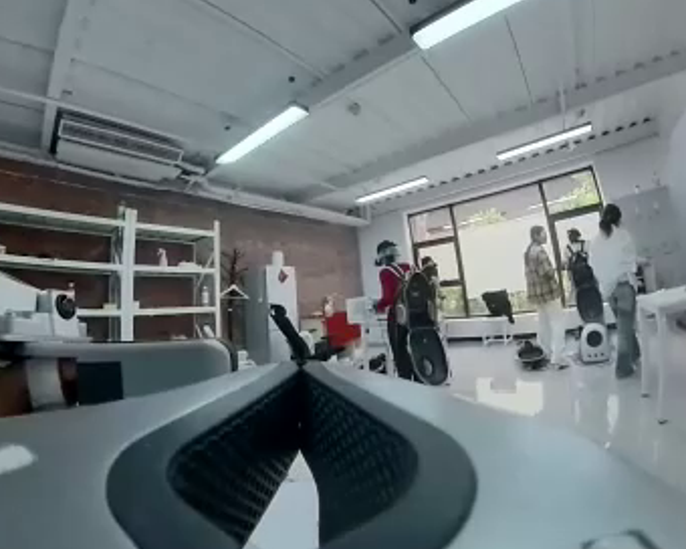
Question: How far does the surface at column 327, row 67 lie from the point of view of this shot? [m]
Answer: Roughly 2.12 m.

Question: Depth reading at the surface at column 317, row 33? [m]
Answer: Roughly 1.73 m.

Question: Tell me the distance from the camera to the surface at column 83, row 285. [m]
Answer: Roughly 2.61 m.

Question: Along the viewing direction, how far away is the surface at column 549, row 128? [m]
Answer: Roughly 3.53 m.

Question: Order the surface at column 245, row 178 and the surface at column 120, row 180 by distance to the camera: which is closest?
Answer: The surface at column 120, row 180.

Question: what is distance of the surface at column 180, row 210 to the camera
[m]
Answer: Roughly 3.57 m.

